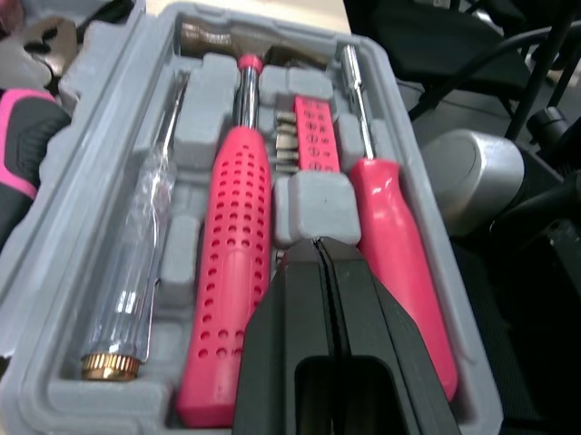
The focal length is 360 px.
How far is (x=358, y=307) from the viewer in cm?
6.4

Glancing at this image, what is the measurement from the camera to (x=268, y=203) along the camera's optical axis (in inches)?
4.73

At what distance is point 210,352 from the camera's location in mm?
85

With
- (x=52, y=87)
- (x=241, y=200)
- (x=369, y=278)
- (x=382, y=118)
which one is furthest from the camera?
(x=382, y=118)

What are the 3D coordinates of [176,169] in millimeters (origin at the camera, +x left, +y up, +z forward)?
(40, 17, 126)

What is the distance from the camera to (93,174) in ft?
0.357

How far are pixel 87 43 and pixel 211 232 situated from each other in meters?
0.107

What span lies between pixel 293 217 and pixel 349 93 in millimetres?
86

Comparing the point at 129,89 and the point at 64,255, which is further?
the point at 129,89

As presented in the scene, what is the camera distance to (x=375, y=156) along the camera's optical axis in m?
0.144

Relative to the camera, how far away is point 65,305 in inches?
3.29

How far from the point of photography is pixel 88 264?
0.092m

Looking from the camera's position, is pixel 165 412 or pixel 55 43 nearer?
pixel 165 412

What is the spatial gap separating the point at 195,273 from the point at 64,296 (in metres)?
0.033

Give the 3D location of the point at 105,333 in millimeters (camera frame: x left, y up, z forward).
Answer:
(45, -28, 86)

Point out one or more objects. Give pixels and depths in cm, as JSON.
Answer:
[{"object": "screwdriver", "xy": [399, 246], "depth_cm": 11.4}, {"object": "hammer", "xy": [231, 273], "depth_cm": 9.8}]

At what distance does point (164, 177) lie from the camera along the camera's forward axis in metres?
0.118

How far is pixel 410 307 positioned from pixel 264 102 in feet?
0.338
